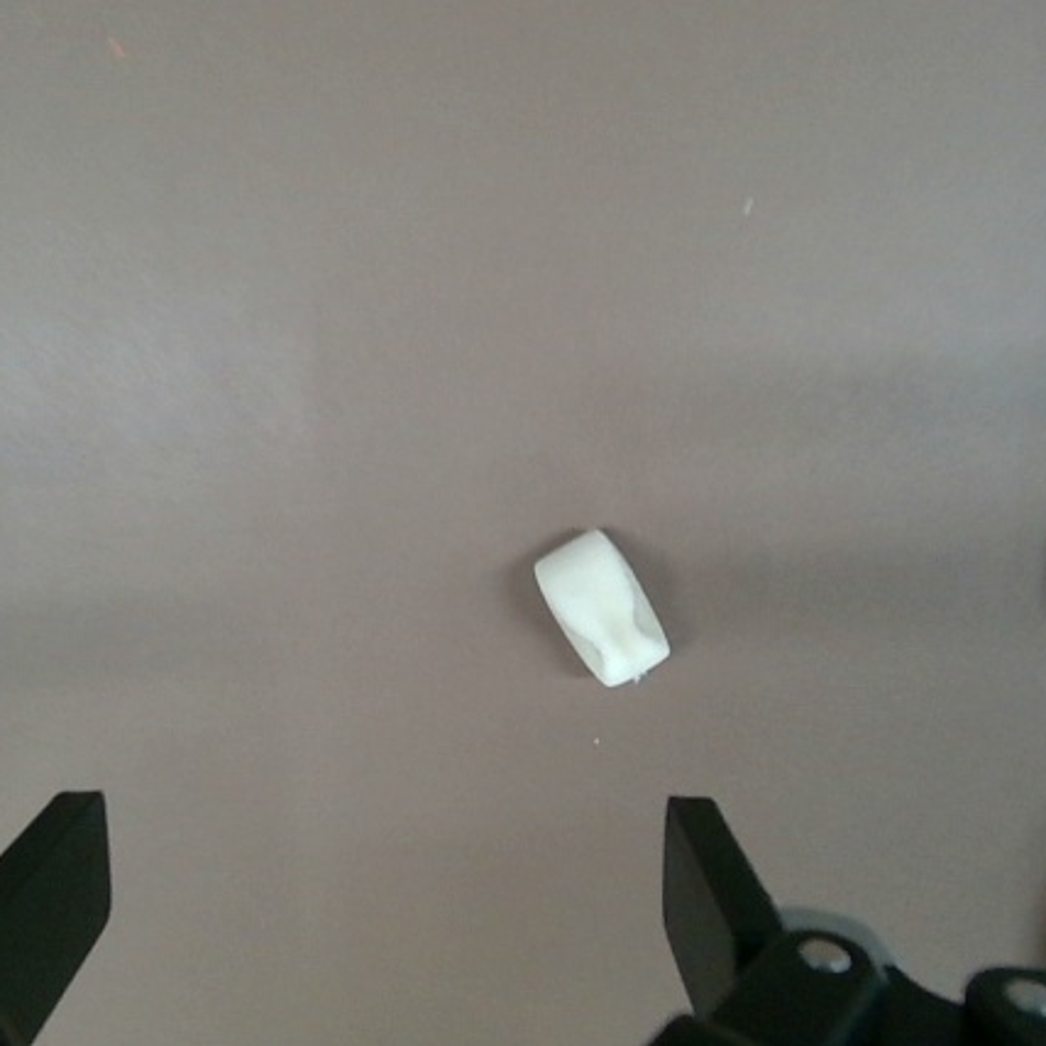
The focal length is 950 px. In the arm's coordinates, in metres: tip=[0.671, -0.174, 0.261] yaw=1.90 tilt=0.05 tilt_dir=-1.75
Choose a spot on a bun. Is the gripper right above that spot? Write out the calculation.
Bun: at (604, 609)
Where the gripper would land: (448, 596)
Error right in the image ≈ 0.066 m
Error up in the image ≈ -0.002 m
Image right, in the arm's axes = (cos(yaw), sin(yaw)) = (cos(1.90), sin(1.90)) = (-0.323, 0.946)
Image up, in the arm's axes = (-sin(yaw), cos(yaw)) = (-0.946, -0.323)
Move = error right × image right + error up × image up = 0.066 × (-0.323, 0.946) + (-0.002) × (-0.946, -0.323) = (-0.019, 0.063) m
New position = tip + move = (0.671, -0.174) + (-0.019, 0.063) = (0.652, -0.111) m
Distance to move = √((-0.019)² + 0.063²) = 0.066 m
Lined up (within 0.02 m)? 0.066 ≥ 0.02, so no
